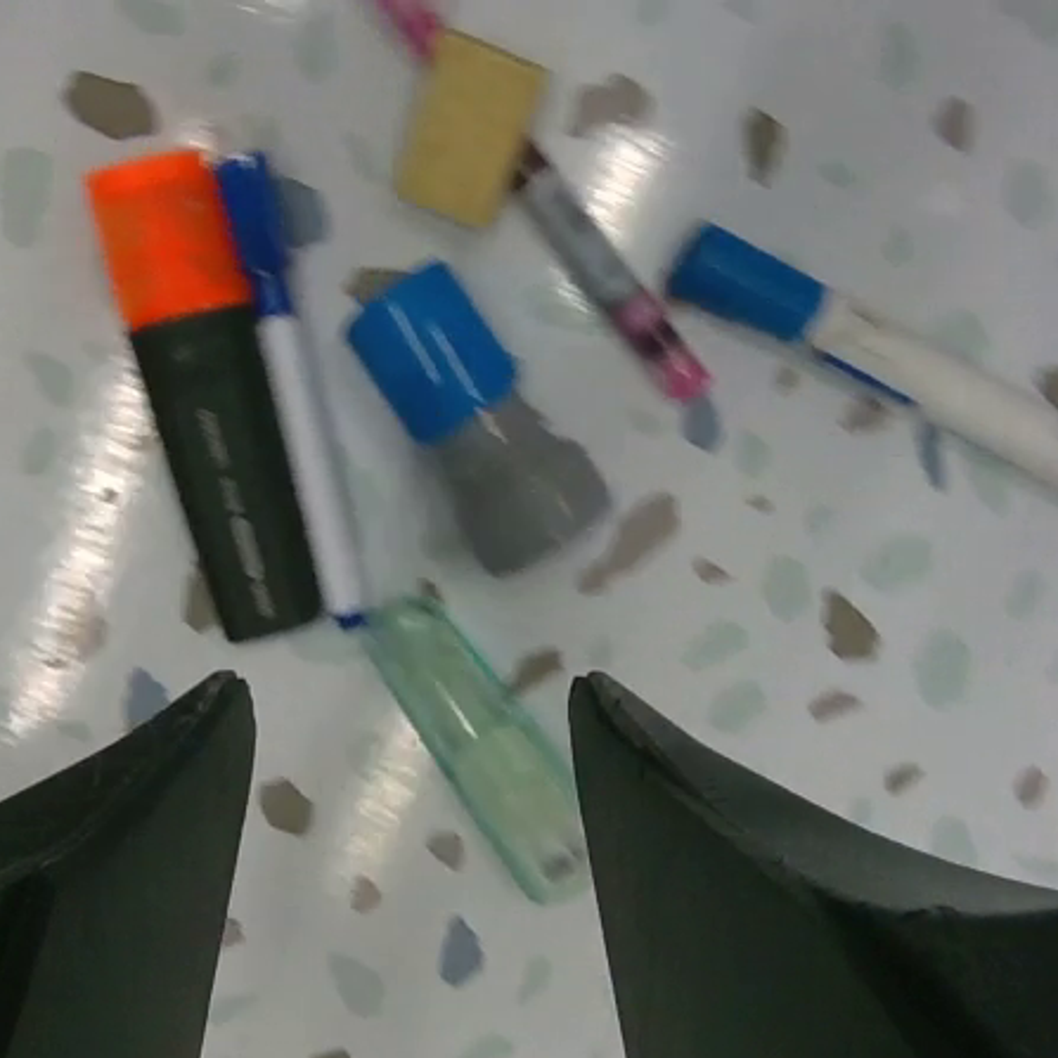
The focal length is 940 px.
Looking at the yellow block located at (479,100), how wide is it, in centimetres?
Somewhere near 2 centimetres.
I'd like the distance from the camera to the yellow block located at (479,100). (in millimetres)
About 183 millimetres.
